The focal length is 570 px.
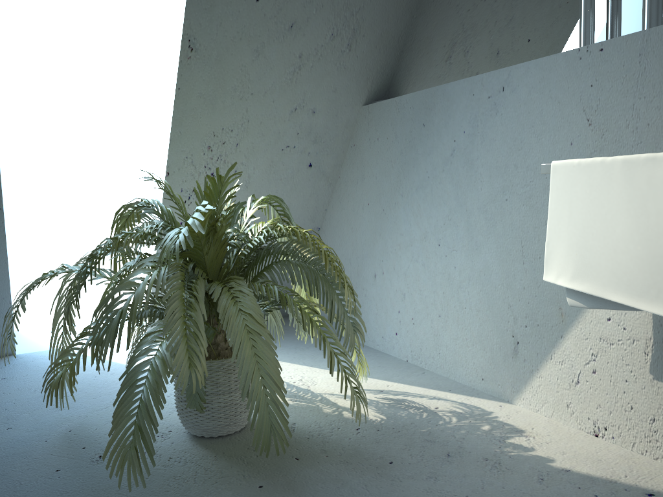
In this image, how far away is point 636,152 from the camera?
165 cm

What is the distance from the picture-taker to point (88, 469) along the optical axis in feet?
5.58

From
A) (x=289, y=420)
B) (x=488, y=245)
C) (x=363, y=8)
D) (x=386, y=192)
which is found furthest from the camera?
(x=386, y=192)

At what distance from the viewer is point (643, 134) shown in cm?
162

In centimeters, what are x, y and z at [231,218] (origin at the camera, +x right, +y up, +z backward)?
(-35, 11, -202)

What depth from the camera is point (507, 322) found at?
2.13m

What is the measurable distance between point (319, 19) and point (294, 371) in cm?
155

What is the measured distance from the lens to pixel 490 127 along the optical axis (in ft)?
7.00

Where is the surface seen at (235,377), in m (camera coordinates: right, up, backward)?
(-0.31, -0.42, -1.87)

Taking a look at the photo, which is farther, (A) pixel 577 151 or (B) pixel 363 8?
(B) pixel 363 8

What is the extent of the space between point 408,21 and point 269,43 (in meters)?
0.68

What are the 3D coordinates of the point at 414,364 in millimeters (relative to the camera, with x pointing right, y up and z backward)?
(383, -532, -2645)

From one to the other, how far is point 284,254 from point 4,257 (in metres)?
1.51

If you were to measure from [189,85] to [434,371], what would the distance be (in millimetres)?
1618

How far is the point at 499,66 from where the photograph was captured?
223 cm

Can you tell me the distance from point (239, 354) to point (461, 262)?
1.12m

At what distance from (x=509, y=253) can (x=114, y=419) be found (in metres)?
1.43

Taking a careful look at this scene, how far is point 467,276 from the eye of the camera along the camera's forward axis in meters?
2.29

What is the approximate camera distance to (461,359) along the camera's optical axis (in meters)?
2.36

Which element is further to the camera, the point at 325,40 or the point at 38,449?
the point at 325,40

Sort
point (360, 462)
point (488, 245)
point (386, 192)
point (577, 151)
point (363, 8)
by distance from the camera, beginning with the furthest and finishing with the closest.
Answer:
point (386, 192)
point (363, 8)
point (488, 245)
point (577, 151)
point (360, 462)

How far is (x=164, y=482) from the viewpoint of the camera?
1612mm
